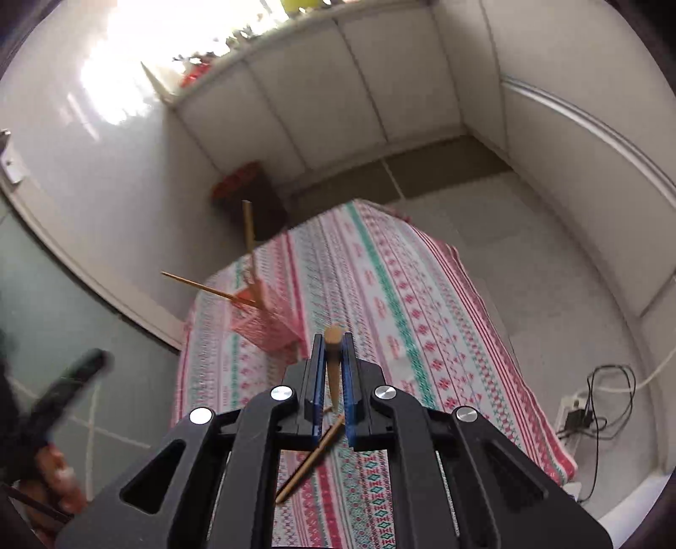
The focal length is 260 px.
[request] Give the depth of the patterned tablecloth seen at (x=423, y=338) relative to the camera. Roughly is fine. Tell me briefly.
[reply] Roughly 0.34 meters.
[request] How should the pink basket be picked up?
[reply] Grip it gently by its rim or sides and keep it upright so nothing inside falls out.
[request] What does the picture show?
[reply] A black gripper holds a wooden stick over a patterned cloth with a pink container of sticks on it, in a tiled space with pale walls.
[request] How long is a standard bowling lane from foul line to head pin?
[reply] It is 60 feet, or about 18.3 meters.
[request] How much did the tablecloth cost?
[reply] I can't tell the tablecloth's price from a photo.
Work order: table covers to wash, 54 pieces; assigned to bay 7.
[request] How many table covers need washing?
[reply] The work order lists 54 pieces.
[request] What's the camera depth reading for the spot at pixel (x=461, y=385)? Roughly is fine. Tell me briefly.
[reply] Estimated at 0.28 meters.
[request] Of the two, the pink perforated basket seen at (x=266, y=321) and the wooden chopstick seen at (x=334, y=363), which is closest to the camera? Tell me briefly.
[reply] The wooden chopstick, by the look of it.
